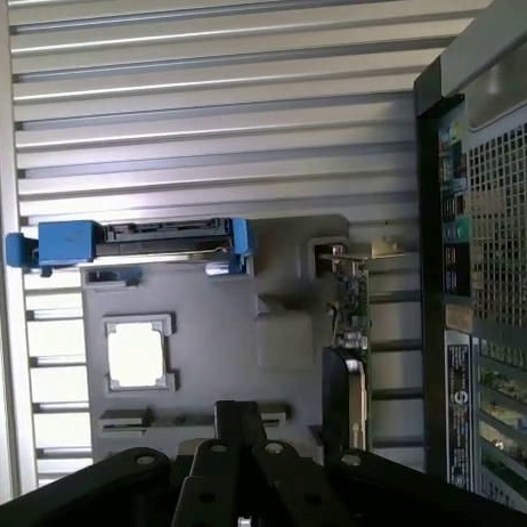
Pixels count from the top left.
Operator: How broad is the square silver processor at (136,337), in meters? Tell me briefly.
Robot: For the square silver processor at (136,337), the width is 0.046 meters.
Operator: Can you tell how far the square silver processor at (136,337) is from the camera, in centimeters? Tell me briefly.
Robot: The estimated depth of the square silver processor at (136,337) from the camera is 35.5 centimeters.
